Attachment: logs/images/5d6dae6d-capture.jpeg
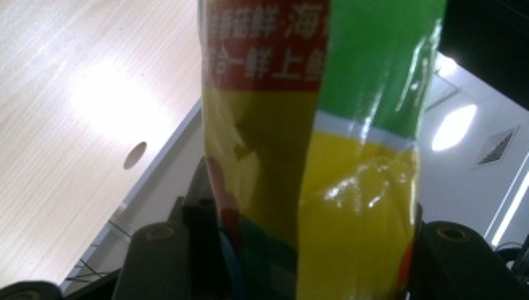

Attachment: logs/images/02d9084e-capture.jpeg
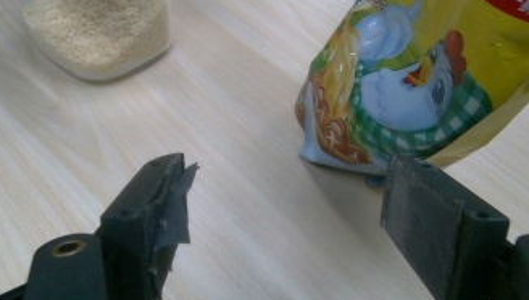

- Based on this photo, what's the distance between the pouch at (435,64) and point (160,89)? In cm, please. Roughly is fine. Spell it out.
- fifteen centimetres
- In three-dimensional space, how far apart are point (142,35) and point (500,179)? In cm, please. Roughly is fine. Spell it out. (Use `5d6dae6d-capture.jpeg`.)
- two hundred fifteen centimetres
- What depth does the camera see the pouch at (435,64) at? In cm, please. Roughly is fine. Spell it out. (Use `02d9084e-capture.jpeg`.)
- twelve centimetres
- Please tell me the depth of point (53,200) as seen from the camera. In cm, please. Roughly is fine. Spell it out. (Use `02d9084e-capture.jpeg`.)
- sixteen centimetres
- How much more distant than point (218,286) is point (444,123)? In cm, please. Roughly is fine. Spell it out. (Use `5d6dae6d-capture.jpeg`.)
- two hundred thirty-one centimetres
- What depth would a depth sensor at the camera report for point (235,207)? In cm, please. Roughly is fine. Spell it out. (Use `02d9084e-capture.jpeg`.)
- seventeen centimetres
